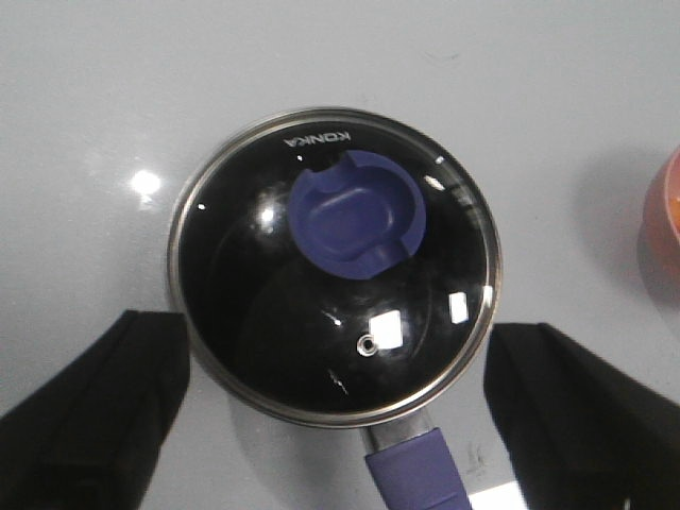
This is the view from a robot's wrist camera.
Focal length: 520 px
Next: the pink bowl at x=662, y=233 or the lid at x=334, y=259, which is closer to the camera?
the lid
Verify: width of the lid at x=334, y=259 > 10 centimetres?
yes
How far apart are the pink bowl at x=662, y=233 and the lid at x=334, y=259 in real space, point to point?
about 24.7 centimetres
